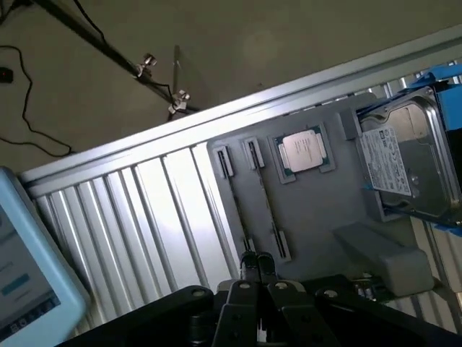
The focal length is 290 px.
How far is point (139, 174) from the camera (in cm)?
35.6
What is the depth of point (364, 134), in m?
0.292
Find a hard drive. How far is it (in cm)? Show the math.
Position in the image: (405, 144)
Endpoints: (393, 100), (430, 220)
Span in pixels = sqrt((430 - 393)^2 + (220 - 100)^2) = 126 px
Actual span ≈ 9.9 cm
Distance from the camera = focal length * actual span / span in pixels = 290 * 9.9 / 126 = 22.8 cm
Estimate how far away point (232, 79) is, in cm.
120.5
